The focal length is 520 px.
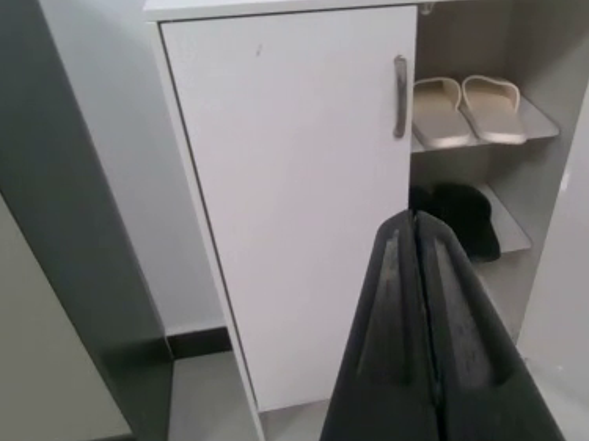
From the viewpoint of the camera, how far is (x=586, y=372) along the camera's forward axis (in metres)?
0.749

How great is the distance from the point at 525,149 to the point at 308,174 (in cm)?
37.8

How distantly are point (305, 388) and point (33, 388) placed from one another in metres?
0.367

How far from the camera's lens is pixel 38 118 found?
2.149ft

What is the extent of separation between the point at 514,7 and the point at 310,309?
0.530 meters

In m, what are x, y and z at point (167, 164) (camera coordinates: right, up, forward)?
(-0.192, 0.086, 0.853)

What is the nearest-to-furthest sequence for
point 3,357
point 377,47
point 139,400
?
point 377,47, point 3,357, point 139,400

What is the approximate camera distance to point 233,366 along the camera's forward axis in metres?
1.062

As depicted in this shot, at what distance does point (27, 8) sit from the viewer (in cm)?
67.4

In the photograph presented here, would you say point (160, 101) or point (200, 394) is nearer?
point (160, 101)

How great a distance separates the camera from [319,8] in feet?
1.560

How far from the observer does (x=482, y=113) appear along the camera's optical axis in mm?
668

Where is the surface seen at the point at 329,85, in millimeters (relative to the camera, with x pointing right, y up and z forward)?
(35, 132, 519)

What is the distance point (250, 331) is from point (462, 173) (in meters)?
0.470

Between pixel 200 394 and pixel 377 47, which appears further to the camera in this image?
pixel 200 394

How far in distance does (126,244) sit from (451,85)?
573 millimetres

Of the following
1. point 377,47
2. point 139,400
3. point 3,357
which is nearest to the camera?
point 377,47

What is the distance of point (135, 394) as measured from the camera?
83.2 cm

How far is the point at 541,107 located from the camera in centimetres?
68.8

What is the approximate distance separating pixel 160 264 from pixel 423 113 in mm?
544

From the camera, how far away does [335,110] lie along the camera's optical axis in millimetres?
536

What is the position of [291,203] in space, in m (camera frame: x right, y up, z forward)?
(-0.002, 0.019, 0.595)

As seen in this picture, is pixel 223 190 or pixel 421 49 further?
pixel 421 49
